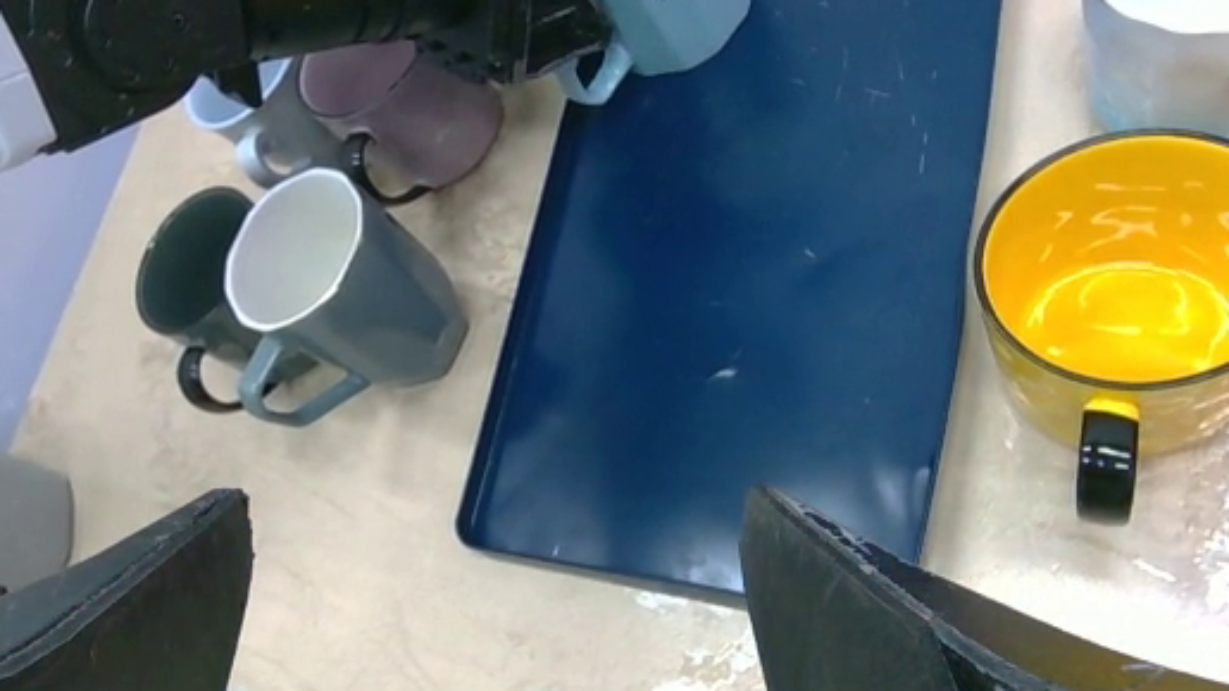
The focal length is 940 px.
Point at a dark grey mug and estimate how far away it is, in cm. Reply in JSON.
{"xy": [182, 306], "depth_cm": 53.5}
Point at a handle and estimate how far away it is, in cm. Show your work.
Location: (1108, 437)
Edge pixels: (1107, 401), (1107, 523)
Size in pixels = 523 - 401 = 122 px
Actual size ~ 3.7 cm
Depth = focal length * actual size / size in pixels = 940 * 3.7 / 122 = 28.5 cm
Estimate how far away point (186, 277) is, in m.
0.546
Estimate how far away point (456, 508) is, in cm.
47.8
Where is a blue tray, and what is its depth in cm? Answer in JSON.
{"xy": [737, 313], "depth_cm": 43.6}
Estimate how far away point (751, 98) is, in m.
0.474
